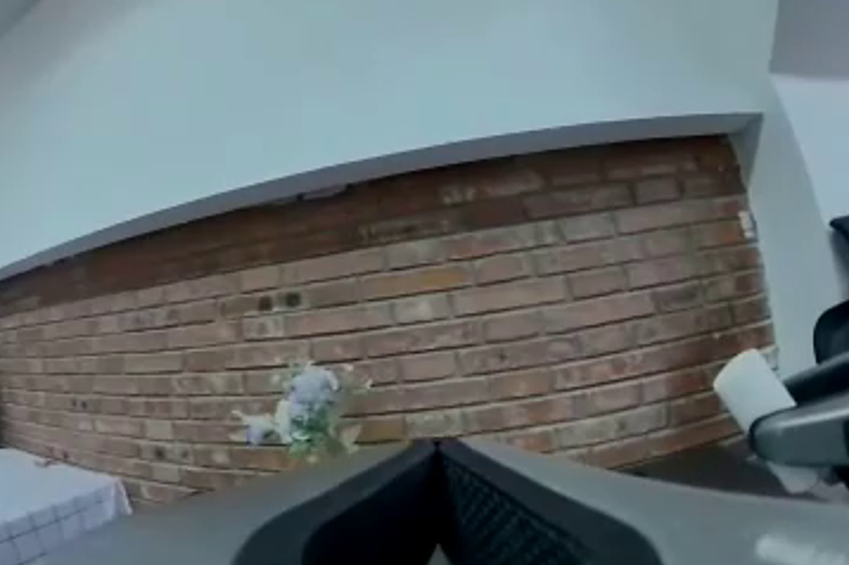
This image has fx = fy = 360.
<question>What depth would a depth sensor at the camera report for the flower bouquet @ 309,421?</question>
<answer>49.6 cm</answer>
